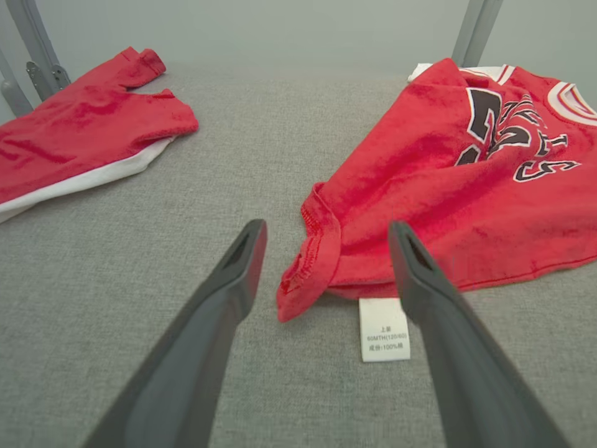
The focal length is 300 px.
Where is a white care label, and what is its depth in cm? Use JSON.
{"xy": [384, 319], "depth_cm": 16.3}
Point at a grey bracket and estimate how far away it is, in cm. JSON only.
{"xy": [480, 32], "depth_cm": 66.9}
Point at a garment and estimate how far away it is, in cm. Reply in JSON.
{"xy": [530, 184], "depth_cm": 24.1}
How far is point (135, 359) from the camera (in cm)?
15.1
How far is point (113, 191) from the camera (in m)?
0.218
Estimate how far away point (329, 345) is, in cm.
16.1
